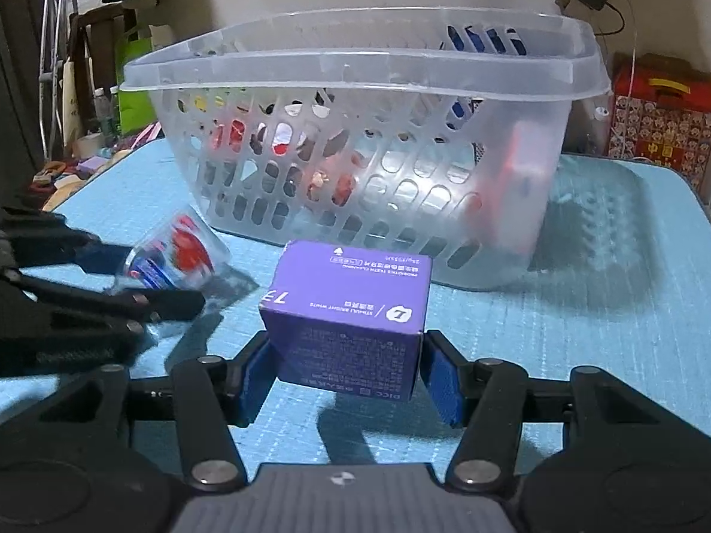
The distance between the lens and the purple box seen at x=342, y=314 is 123 mm.
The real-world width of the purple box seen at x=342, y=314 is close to 46 mm.
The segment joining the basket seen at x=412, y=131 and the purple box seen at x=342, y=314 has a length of 97 mm.
